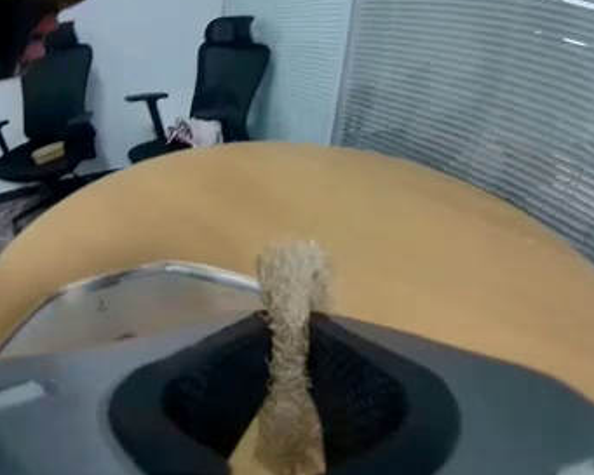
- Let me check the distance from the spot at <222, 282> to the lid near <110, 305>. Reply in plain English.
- Approximately 11.3 centimeters.
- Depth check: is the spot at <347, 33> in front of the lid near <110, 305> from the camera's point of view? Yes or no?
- No
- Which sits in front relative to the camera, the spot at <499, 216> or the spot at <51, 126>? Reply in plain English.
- The spot at <499, 216>, it seems.
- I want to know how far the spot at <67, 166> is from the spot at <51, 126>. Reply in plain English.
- My estimate is 47.7 centimeters.
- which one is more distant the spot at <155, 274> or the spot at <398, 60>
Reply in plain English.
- Looks like the spot at <398, 60>.
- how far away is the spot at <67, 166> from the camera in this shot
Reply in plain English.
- I'd estimate 100.4 centimeters.
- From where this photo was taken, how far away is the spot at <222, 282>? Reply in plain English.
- 27.4 centimeters or so.
